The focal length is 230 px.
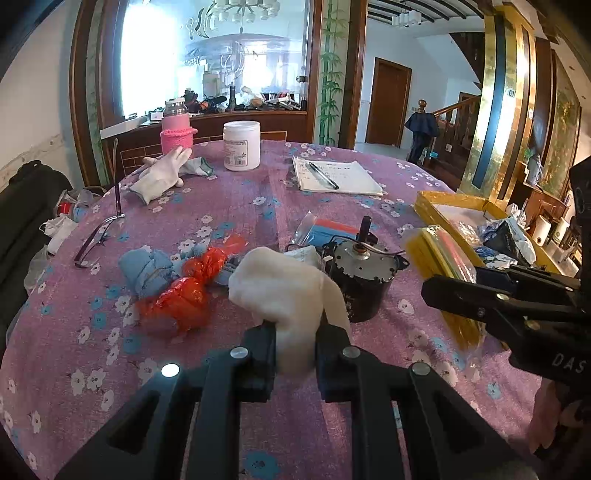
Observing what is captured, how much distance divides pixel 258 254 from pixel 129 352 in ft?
0.52

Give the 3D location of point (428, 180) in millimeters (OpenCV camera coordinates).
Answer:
(392, -203, 562)

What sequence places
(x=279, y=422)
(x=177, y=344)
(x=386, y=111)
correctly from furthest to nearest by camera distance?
(x=386, y=111)
(x=177, y=344)
(x=279, y=422)

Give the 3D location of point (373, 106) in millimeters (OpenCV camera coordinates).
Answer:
(1656, -3011, 3896)

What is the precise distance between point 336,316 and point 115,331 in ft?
0.68

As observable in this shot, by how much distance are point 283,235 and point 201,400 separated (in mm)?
236

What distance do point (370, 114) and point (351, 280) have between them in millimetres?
5038

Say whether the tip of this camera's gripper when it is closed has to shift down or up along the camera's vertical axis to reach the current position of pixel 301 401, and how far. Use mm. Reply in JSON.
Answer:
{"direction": "down", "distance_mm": 76}

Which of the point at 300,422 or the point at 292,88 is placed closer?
the point at 300,422

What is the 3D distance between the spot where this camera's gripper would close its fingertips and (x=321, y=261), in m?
0.07

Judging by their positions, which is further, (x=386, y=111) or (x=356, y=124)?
(x=386, y=111)

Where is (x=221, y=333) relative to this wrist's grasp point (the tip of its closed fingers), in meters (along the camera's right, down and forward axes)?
(-0.064, 0.038, 0.049)

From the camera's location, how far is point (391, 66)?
3.29 meters

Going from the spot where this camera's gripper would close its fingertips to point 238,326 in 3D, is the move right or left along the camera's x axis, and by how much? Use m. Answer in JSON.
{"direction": "left", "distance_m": 0.049}

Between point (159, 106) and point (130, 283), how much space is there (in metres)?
1.42

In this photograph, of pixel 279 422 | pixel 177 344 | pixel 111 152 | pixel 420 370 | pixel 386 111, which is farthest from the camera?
pixel 386 111

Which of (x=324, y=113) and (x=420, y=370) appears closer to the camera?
(x=420, y=370)

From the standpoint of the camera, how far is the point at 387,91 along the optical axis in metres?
3.67

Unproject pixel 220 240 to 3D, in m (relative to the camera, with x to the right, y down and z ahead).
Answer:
(-0.094, -0.011, 0.277)

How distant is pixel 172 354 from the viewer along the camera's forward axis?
0.16 metres

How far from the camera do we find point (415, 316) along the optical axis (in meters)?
0.20

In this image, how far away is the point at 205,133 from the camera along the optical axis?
3.215 feet

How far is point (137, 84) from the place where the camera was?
898 mm

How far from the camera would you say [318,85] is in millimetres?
967

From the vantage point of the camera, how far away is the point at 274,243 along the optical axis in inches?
10.89

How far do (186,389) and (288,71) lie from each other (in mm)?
1396

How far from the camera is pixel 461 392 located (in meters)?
0.13
